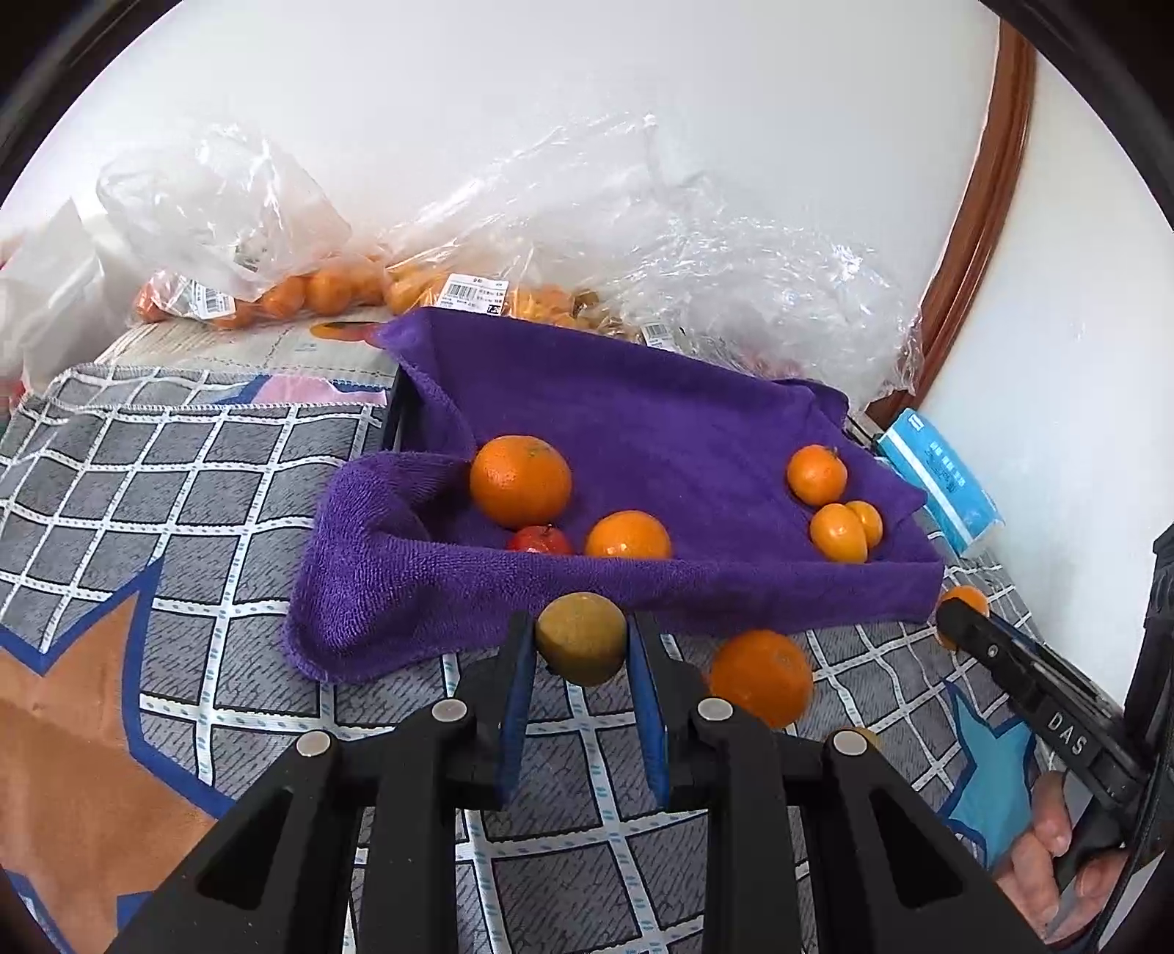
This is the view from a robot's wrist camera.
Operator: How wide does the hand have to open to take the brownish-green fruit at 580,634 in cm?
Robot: 2.3 cm
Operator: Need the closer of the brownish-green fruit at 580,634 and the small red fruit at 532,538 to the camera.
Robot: the brownish-green fruit
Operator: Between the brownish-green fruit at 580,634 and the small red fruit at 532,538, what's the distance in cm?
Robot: 5.5 cm
